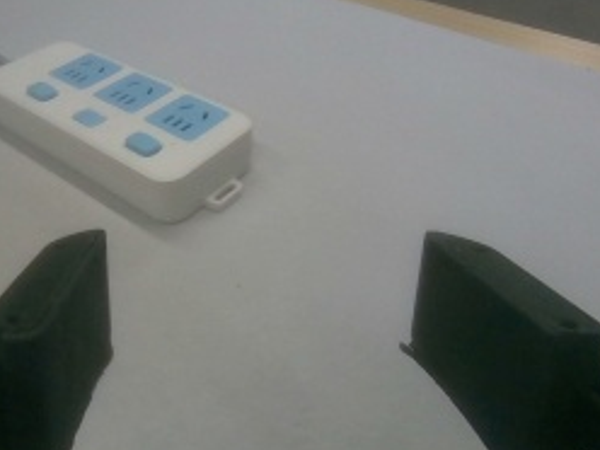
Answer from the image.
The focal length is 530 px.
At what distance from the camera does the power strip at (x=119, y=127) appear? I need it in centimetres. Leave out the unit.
26.5
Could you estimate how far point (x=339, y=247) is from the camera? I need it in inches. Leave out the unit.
10.2
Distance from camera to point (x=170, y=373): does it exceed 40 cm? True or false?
false
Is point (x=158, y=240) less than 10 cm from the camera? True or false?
false
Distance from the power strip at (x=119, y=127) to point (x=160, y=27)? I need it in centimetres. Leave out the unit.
18.9
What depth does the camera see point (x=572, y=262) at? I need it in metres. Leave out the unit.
0.268
